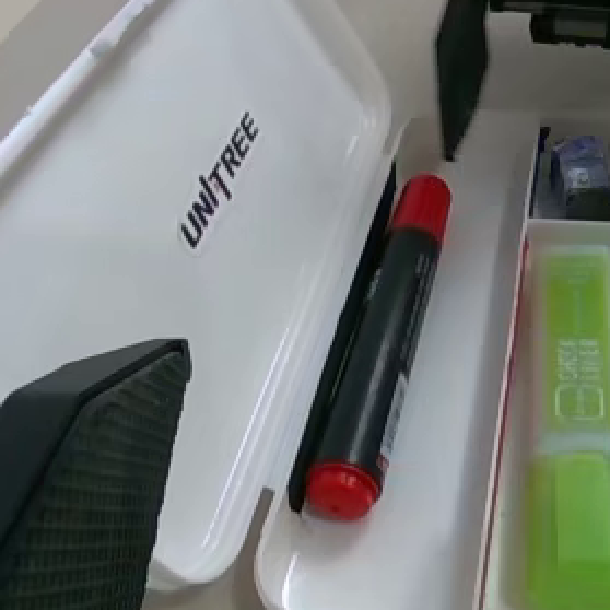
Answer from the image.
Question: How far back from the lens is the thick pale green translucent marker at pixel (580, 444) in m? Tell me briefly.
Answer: The camera is 0.21 metres from the thick pale green translucent marker at pixel (580, 444).

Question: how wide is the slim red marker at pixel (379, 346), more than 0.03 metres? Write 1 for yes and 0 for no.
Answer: 0

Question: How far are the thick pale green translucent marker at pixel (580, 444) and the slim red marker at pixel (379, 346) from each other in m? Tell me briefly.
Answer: The distance is about 0.06 metres.

